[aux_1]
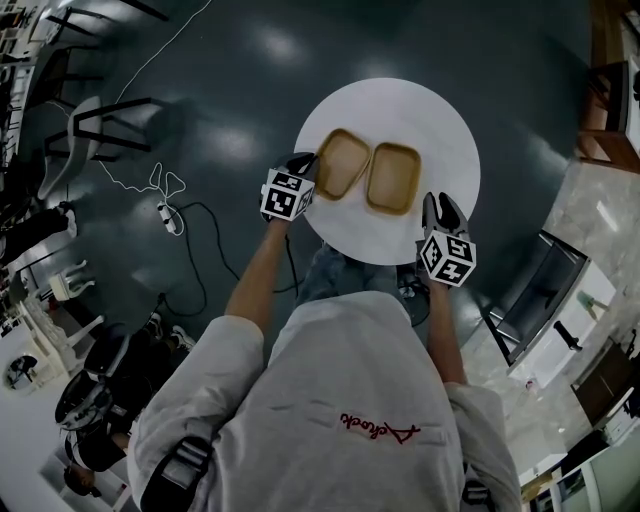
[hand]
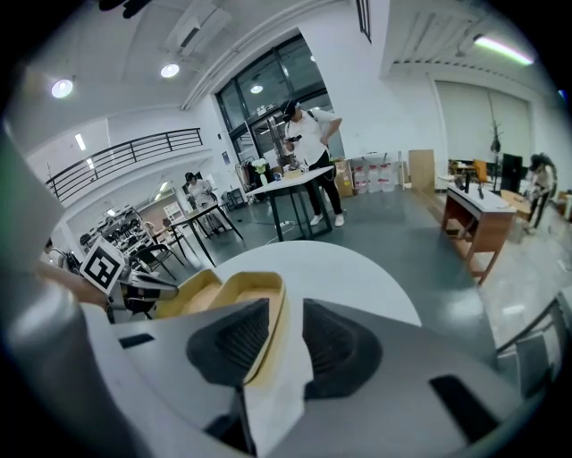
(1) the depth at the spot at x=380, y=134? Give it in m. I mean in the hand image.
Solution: 2.11
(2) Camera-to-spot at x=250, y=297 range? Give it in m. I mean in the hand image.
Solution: 0.24
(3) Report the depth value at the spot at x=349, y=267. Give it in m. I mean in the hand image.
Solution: 0.26
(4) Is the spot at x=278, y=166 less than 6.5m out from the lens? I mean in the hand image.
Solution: Yes.
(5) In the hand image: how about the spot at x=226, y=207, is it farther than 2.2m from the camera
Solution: Yes.
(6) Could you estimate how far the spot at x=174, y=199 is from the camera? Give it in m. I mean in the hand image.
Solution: 6.21
